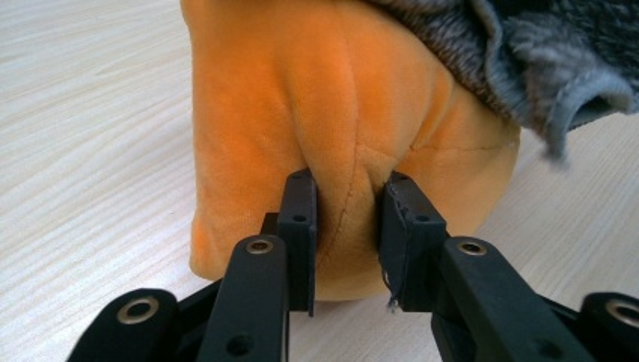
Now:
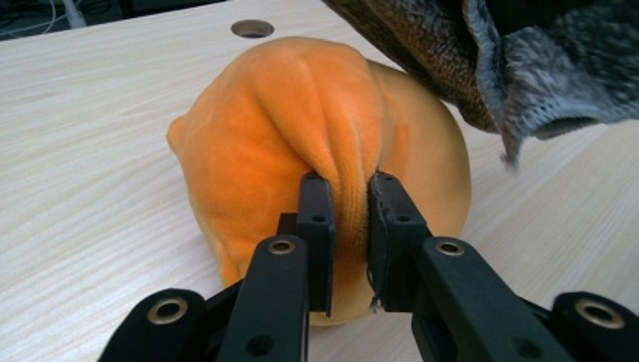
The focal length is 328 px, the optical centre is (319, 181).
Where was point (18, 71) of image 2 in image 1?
out of view
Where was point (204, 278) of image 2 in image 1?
hidden
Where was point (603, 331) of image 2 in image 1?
on the gripper
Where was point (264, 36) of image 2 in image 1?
out of view
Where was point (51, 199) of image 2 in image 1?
[27, 170]
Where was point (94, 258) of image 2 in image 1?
[80, 230]
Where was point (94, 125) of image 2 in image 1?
[67, 88]
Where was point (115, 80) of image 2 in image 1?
[86, 37]
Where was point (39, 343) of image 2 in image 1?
[28, 324]
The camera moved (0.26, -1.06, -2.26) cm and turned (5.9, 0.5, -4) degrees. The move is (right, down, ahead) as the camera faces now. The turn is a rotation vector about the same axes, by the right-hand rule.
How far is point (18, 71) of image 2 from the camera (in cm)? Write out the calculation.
In image 1: out of view, so can't triangulate
Estimated depth ~ 28.8 cm
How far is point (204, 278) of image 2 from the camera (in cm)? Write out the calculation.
In image 1: hidden, so can't triangulate
Estimated depth ~ 18.0 cm
